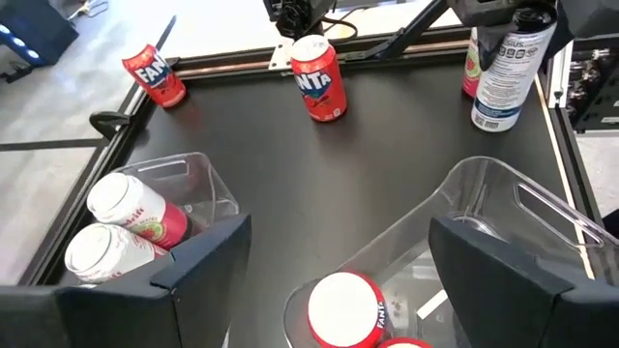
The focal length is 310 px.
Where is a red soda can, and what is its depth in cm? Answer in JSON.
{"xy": [151, 72], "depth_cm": 57.4}
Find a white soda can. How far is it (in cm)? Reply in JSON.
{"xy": [108, 251], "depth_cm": 33.3}
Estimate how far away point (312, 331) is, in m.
0.242
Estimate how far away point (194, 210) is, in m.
0.492
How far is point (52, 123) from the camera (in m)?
2.335
